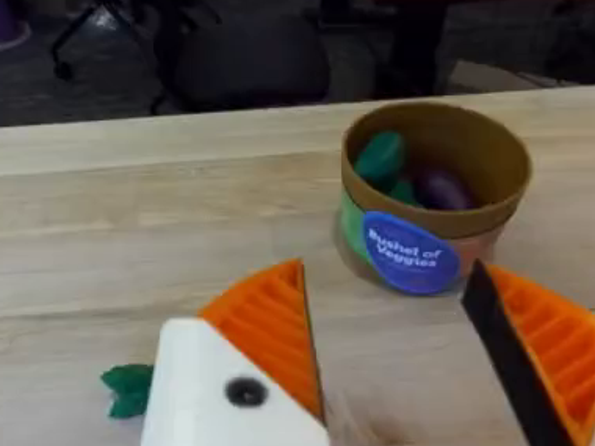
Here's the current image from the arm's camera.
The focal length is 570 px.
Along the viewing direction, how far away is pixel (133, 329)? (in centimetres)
approx. 33.1 cm
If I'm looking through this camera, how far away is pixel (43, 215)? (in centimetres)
approx. 38.6 cm
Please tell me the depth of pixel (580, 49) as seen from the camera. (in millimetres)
approx. 2083 mm
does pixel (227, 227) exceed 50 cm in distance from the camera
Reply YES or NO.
NO
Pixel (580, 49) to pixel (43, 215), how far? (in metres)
approx. 2.130 m
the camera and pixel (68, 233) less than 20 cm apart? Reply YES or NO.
NO
